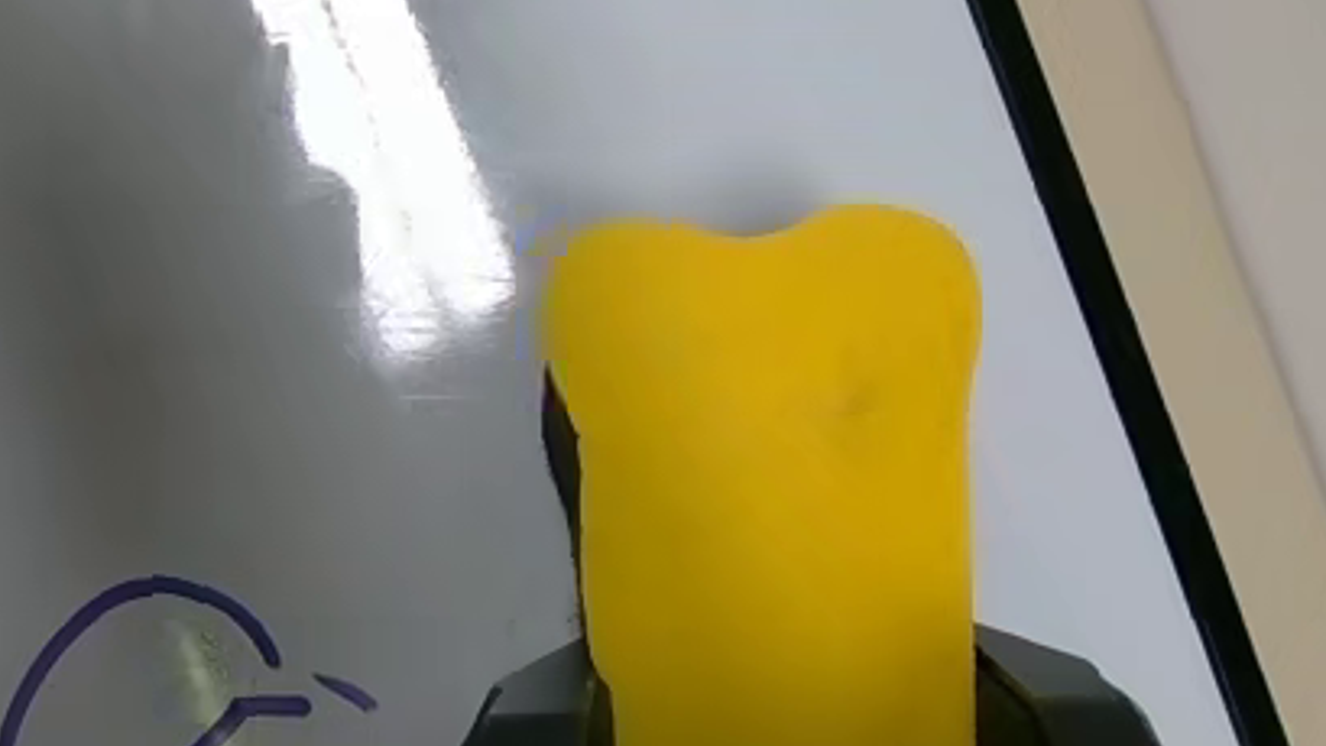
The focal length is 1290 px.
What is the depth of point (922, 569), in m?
0.090
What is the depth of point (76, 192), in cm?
11.3
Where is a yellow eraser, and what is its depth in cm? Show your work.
Location: (779, 669)
Edges: (607, 685), (973, 675)
Span in pixels = √((973 - 607)² + (685 - 675)²) = 366 px
Actual span ≈ 2.5 cm
Distance = focal length × actual span / span in pixels = 1290 × 2.5 / 366 = 8.8 cm
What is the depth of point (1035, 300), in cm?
12.3
